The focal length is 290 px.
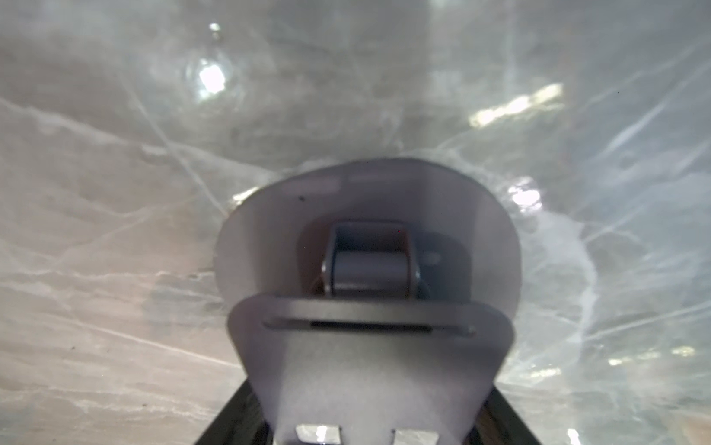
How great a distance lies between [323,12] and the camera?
0.161 feet

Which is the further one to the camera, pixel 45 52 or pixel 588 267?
pixel 588 267

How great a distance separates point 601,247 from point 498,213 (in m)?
0.03

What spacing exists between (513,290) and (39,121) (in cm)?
12.0

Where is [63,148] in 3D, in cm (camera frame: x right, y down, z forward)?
(-6.6, -1.6, 6.8)

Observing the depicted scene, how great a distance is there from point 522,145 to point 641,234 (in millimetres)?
42

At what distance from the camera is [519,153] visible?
0.198ft

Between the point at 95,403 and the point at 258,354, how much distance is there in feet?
0.42

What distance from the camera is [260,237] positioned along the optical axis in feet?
0.25

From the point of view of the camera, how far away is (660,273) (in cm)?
7.6

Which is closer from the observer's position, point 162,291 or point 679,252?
point 679,252

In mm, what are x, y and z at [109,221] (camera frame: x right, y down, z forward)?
(-64, 0, 79)

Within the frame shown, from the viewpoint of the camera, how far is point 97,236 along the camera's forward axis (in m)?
0.08

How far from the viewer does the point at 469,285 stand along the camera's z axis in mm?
79

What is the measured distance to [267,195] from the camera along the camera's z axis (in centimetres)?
7.0

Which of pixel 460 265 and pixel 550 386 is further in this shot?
pixel 550 386

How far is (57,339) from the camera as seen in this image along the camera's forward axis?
0.11 meters
